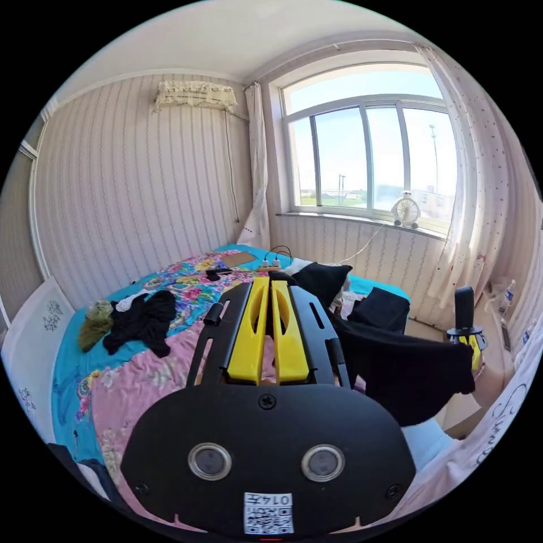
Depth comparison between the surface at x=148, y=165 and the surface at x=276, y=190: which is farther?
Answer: the surface at x=276, y=190
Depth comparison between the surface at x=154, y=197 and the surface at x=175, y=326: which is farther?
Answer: the surface at x=154, y=197
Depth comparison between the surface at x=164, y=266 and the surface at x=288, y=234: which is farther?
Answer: the surface at x=288, y=234
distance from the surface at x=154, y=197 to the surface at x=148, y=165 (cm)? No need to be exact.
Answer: 36 centimetres
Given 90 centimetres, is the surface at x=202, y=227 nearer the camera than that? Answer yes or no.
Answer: no
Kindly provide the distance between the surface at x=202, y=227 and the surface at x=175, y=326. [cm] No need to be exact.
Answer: 131 centimetres
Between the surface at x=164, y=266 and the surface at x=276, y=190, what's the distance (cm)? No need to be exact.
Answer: 159 centimetres
